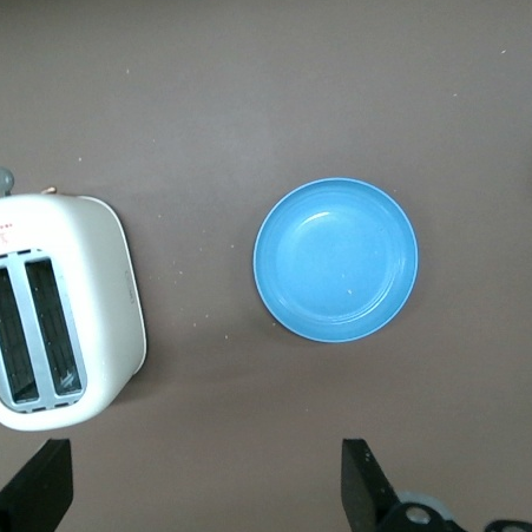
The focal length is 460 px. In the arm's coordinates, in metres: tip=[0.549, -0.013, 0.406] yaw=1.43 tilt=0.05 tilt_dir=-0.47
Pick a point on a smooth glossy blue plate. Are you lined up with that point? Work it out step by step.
Smooth glossy blue plate: pixel (336, 258)
Going straight down, the gripper lands at: (234, 279)
Offset right in the picture ≈ 0.127 m
Offset up in the picture ≈ 0.024 m
Picture right, in the arm's axes = (cos(yaw), sin(yaw)) = (cos(1.43), sin(1.43)) = (0.140, 0.990)
Picture up, in the arm's axes = (-sin(yaw), cos(yaw)) = (-0.990, 0.140)
Move = offset right × picture right + offset up × picture up = 0.127 × (0.140, 0.990) + 0.024 × (-0.990, 0.140) = (-0.006, 0.129) m
Target = tip + move = (0.549, -0.013) + (-0.006, 0.129) = (0.543, 0.116) m
Length of the move = √((-0.006)² + 0.129²) = 0.129 m
Lined up (within 0.02 m)? 0.129 ≥ 0.02, so no
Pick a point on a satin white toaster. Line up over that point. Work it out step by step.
Satin white toaster: pixel (98, 283)
Going straight down, the gripper lands at: (234, 279)
Offset right in the picture ≈ -0.125 m
Offset up in the picture ≈ 0.021 m
Picture right, in the arm's axes = (cos(yaw), sin(yaw)) = (cos(1.43), sin(1.43)) = (0.140, 0.990)
Picture up, in the arm's axes = (-sin(yaw), cos(yaw)) = (-0.990, 0.140)
Move = offset right × picture right + offset up × picture up = -0.125 × (0.140, 0.990) + 0.021 × (-0.990, 0.140) = (-0.038, -0.121) m
Target = tip + move = (0.549, -0.013) + (-0.038, -0.121) = (0.511, -0.134) m
Length of the move = √((-0.038)² + (-0.121)²) = 0.127 m
Lined up before the move (within 0.02 m)? 0.127 ≥ 0.02, so no
